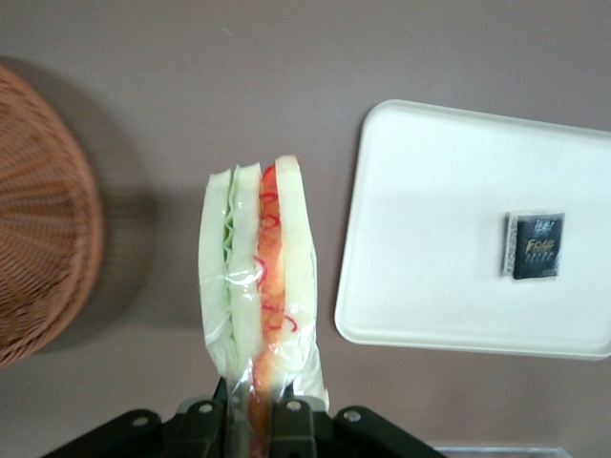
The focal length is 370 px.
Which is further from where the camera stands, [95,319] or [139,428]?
[95,319]

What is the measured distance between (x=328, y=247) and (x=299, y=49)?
20.4 centimetres

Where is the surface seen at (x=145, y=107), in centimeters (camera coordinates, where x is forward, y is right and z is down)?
(35.7, -15.8, -12.3)

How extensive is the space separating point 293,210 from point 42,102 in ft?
0.930

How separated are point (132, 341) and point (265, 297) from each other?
337 millimetres

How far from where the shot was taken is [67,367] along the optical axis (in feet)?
1.322

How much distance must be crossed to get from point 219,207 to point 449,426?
0.467 m

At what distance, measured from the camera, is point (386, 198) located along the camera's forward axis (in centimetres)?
40.0

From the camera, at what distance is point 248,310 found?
0.133 meters

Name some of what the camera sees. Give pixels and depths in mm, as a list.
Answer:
- basket [44,238]: 356 mm
- tray [431,238]: 414 mm
- sandwich [259,277]: 136 mm

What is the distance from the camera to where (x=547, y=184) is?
1.364 ft

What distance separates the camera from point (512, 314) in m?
0.445

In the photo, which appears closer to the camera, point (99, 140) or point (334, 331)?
point (99, 140)

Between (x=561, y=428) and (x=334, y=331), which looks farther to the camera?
(x=561, y=428)

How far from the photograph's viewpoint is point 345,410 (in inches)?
4.44

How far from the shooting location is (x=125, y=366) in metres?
0.410

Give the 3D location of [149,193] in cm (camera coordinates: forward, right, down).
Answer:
(37.4, -16.1, -4.1)

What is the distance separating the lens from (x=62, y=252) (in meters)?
0.358
